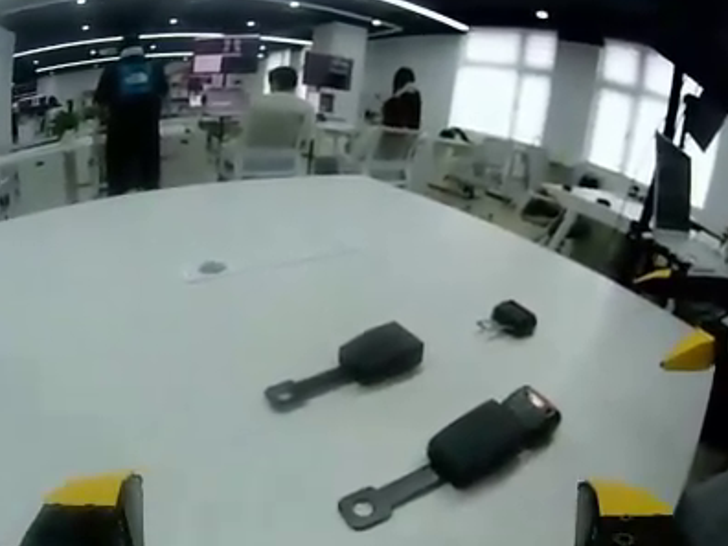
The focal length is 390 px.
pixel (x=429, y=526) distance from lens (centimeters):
22
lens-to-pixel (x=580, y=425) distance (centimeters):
32
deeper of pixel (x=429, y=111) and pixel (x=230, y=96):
pixel (x=429, y=111)
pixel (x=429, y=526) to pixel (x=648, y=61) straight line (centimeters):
398
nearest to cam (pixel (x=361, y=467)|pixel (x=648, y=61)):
pixel (x=361, y=467)
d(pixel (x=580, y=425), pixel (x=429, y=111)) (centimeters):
474
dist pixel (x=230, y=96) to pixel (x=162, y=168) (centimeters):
92
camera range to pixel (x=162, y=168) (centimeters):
276
